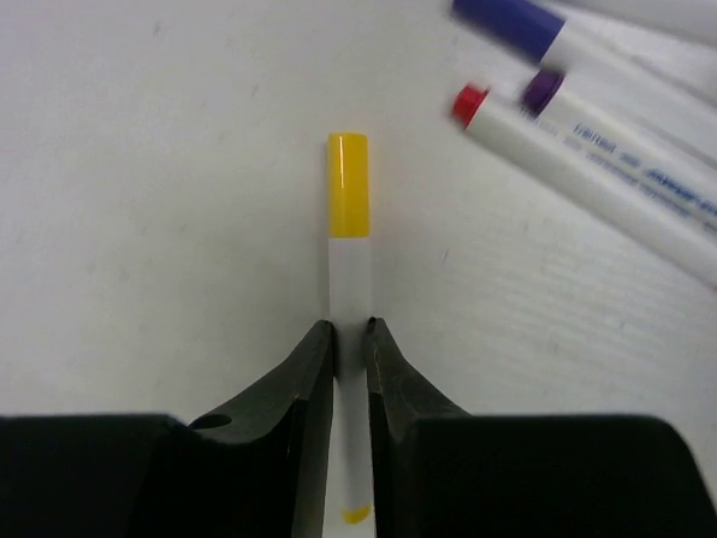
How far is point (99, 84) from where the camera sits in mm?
159

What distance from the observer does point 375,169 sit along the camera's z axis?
0.147 m

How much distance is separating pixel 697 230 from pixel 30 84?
0.716 feet

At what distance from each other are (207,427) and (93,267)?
12.6 centimetres

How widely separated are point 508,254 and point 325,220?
58 millimetres

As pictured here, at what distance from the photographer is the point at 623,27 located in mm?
128

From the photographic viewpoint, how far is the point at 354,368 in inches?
5.78

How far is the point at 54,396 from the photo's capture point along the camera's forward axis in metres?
0.180

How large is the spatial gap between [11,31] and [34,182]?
5.0 centimetres

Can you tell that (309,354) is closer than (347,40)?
Yes

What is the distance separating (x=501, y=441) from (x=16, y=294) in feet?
0.652

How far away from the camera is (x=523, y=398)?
14.9cm

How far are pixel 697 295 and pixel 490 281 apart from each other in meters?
0.060

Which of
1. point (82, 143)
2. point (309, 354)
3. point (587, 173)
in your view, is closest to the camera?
point (309, 354)

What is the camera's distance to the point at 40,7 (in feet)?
0.522

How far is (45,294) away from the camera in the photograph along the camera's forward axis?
175 mm

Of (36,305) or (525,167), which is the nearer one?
(525,167)

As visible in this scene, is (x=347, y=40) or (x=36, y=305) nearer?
(x=347, y=40)

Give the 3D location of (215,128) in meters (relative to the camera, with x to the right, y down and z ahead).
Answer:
(-0.046, -0.046, 0.154)

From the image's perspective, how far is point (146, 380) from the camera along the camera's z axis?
0.565ft

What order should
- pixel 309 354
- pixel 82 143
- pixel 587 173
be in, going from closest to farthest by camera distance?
pixel 309 354, pixel 587 173, pixel 82 143

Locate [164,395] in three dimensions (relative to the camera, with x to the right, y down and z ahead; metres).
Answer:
(-0.070, 0.045, 0.172)

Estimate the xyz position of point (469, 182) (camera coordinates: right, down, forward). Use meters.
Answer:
(0.034, -0.026, 0.143)
